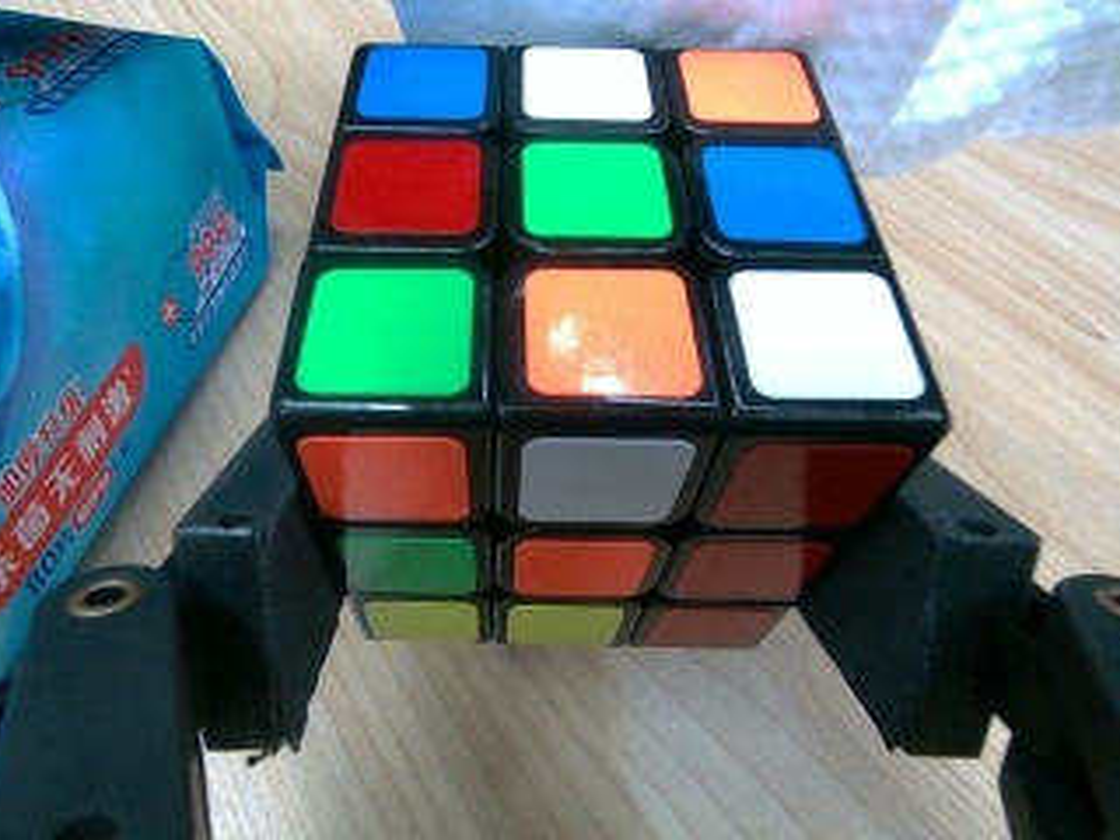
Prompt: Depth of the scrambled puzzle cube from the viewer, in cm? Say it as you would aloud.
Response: Six centimetres

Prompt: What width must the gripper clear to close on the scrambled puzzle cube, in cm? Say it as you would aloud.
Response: Five centimetres

